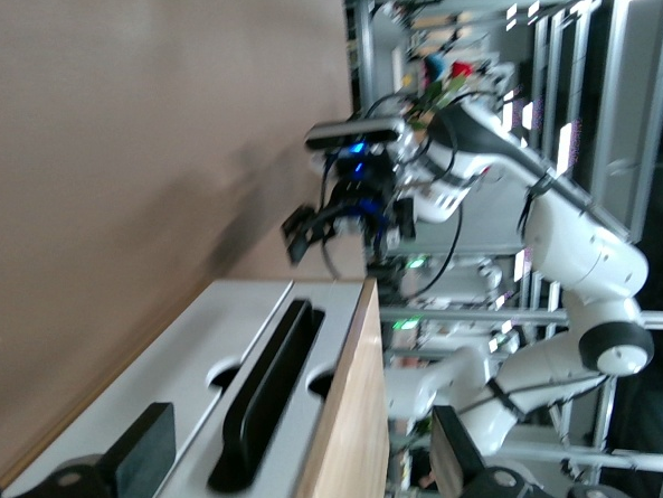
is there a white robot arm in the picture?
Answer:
yes, there's a white robot arm on the right side.
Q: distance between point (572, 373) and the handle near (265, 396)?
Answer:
That's roughly 0.734 m.
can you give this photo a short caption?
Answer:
robot arm beside a wooden box in a lab
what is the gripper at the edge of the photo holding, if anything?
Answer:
it doesn't look like it's holding anything.
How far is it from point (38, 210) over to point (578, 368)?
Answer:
Around 0.884 m, point to point.
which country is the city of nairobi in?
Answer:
nairobi is in kenya.
